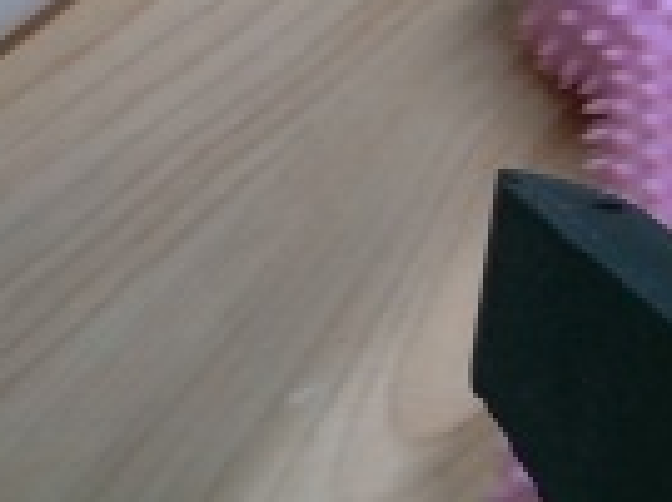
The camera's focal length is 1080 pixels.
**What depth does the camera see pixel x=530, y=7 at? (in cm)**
19.9

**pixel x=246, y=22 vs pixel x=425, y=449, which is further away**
pixel x=246, y=22

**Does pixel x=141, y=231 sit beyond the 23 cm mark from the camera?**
No.

